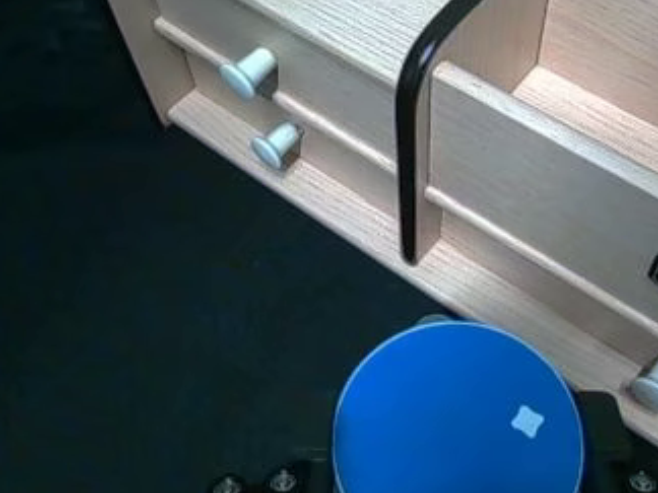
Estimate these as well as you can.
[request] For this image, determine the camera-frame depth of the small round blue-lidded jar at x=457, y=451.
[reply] 15.5 centimetres
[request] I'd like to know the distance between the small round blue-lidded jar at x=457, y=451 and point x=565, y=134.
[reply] 6.9 centimetres
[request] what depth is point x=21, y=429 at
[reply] 24.2 centimetres
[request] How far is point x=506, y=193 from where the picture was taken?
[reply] 19.3 centimetres
